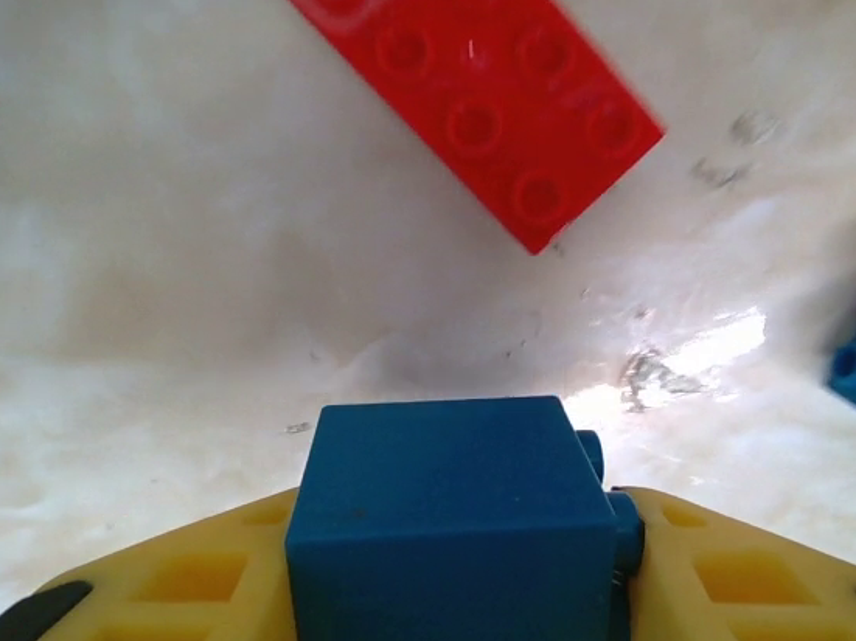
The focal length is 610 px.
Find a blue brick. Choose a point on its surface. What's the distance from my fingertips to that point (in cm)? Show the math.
Where the fingertips would meet: at (471, 521), depth: about 9.4 cm
Blue brick: at (457, 537), depth: about 6.9 cm
Forward = object depth - fingertip depth = 6.9 - 9.4 = -2.5 cm
Right of the fingertips: about -0.2 cm
Down from the fingertips: about -0.7 cm
Straight-line distance = sqrt(forward^2 + right^2 + down^2) = sqrt((-2.5)^2 + (-0.2)^2 + (-0.7)^2) = 2.6 cm
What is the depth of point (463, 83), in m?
0.101
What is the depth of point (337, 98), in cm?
11.9
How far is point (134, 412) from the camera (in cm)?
13.3
